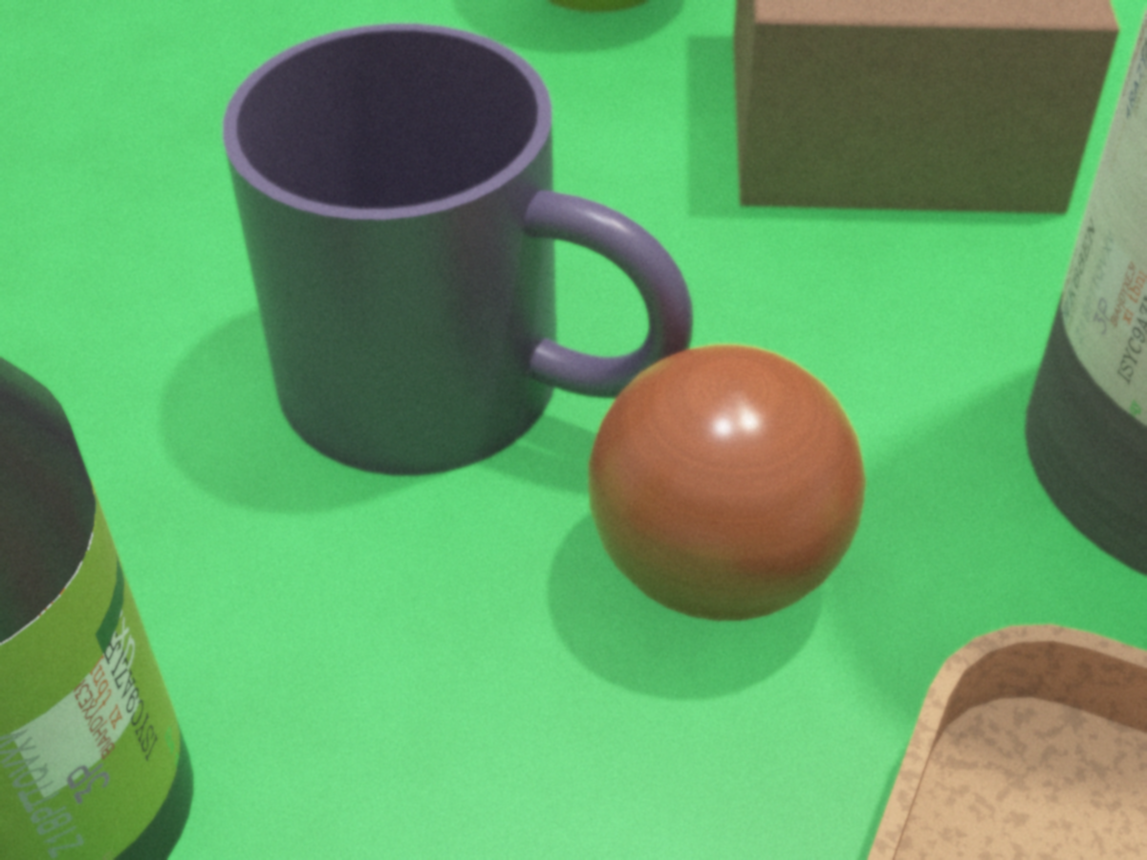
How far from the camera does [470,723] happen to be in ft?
1.029

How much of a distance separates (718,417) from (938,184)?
0.153 metres

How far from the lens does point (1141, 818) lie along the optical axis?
29.5cm

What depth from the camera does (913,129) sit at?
0.402m

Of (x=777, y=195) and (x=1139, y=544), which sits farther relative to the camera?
(x=777, y=195)

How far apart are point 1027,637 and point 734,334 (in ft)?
0.396

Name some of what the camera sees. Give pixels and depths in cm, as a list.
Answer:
- ball [726,483]: 29.1 cm
- mug [431,284]: 31.7 cm

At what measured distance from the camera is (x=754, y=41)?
385mm

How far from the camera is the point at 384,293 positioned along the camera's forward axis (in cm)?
31.7

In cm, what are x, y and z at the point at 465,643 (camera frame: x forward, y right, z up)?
(32.7, -2.3, -4.5)

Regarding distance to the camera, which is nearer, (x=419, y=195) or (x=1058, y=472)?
(x=1058, y=472)

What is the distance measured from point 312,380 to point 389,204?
61 millimetres

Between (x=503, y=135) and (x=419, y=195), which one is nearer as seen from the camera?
(x=503, y=135)

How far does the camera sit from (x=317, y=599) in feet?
1.099

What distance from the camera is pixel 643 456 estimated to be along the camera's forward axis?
0.298 metres

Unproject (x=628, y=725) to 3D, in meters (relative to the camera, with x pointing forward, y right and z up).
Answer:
(0.313, 0.011, -0.060)

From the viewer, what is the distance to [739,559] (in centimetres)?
29.5

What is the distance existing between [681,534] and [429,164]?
129mm
